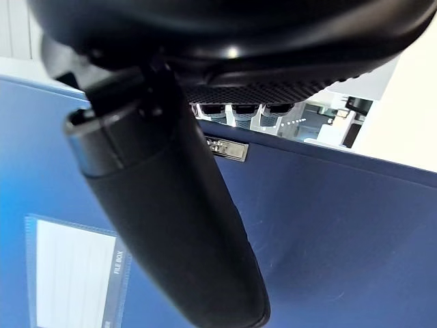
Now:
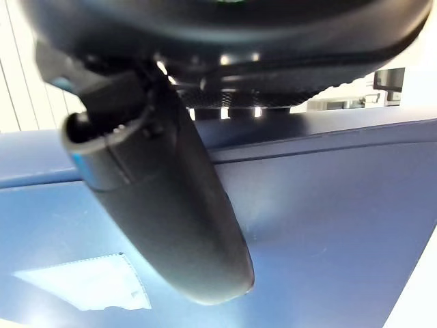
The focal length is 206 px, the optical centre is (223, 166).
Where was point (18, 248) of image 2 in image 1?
out of view
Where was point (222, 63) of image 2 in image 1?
moved
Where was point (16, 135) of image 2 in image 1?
out of view
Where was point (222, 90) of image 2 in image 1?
on the gripper
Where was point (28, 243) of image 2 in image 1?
out of view
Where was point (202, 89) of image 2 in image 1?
on the gripper
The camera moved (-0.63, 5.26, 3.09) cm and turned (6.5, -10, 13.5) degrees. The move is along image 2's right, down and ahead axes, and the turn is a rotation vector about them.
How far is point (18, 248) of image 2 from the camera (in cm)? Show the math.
Same point in image 1: out of view, so can't triangulate
Depth ≈ 9.4 cm
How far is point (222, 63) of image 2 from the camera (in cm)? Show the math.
Same point in image 1: it moved, so can't triangulate
Depth ≈ 5.3 cm
